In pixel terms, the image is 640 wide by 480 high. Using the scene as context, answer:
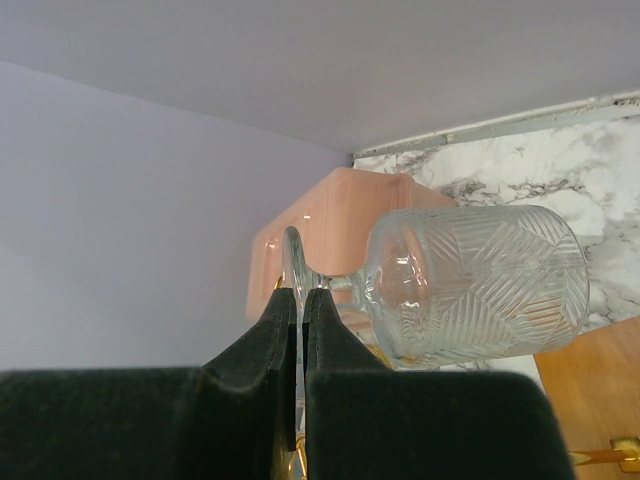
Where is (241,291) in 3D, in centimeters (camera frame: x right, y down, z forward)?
(-19.5, 11.9, 94.6)

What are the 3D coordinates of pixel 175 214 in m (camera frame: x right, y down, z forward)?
(-0.327, -0.061, 0.871)

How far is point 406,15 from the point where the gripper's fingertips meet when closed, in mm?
315

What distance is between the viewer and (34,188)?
76.4 cm

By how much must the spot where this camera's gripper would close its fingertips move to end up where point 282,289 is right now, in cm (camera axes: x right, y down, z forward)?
(-0.8, -0.3, -1.5)

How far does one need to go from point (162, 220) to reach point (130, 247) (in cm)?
8.8

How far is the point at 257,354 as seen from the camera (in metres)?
0.08

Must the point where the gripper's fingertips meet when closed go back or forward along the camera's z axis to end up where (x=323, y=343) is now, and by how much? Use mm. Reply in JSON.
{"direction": "back", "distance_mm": 61}

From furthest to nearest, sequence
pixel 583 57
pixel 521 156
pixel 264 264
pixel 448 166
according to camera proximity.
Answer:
pixel 264 264, pixel 448 166, pixel 521 156, pixel 583 57

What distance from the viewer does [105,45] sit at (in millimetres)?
569

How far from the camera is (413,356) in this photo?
0.15 m

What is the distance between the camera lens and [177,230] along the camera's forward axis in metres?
0.88

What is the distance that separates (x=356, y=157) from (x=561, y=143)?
56.4cm

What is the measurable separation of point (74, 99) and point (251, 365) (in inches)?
35.63

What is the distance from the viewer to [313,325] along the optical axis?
0.325ft

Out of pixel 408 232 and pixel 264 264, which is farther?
pixel 264 264

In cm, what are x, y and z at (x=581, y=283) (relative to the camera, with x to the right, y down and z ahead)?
(10.0, 1.6, 14.9)

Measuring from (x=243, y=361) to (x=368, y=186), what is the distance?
47.0 cm

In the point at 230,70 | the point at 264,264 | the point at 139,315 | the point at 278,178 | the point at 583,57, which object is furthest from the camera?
the point at 278,178

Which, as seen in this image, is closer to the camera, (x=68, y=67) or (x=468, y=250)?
(x=468, y=250)

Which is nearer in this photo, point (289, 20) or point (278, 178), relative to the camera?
point (289, 20)

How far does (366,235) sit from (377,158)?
396 millimetres

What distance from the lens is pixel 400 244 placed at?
0.496ft

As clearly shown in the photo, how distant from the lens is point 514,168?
0.52 meters

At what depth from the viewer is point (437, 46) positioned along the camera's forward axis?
0.40 meters

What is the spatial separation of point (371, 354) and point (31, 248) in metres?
0.91

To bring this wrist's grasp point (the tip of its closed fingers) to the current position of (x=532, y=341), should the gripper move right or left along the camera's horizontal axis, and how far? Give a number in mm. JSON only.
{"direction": "right", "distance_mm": 88}
